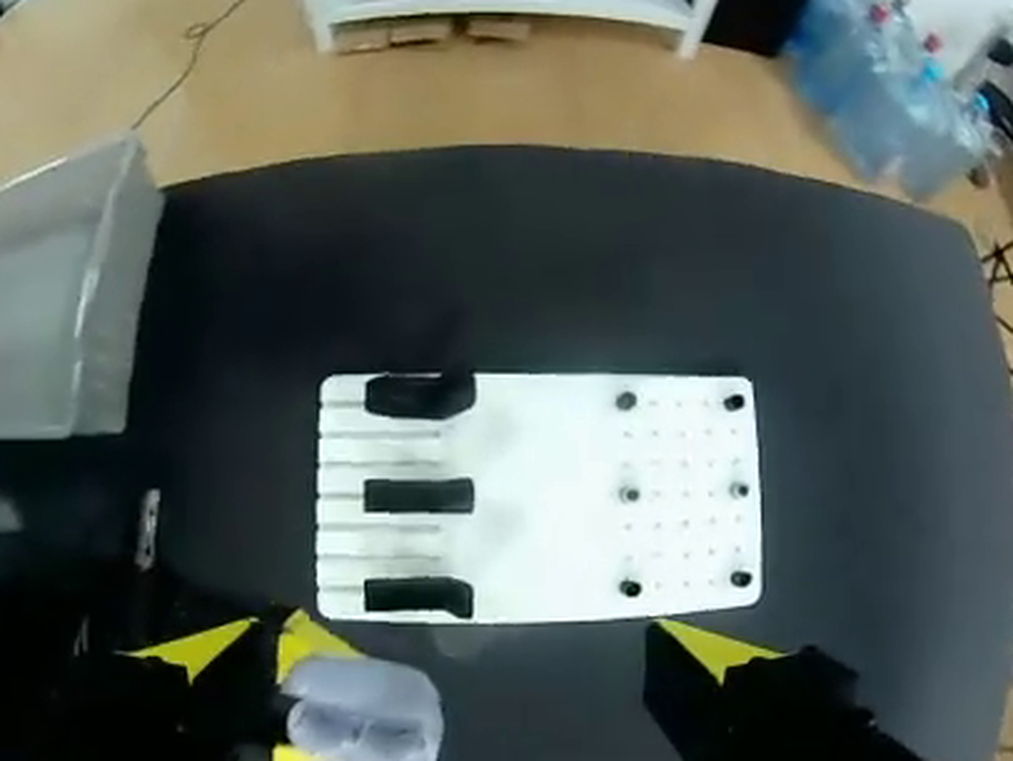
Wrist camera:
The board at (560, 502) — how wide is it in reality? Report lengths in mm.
Looks like 157 mm.

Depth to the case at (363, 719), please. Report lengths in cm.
Roughly 14.5 cm.

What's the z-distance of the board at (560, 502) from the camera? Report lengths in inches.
Looks like 12.9 in.

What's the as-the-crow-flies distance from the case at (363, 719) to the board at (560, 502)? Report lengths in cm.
Looks like 20.7 cm.

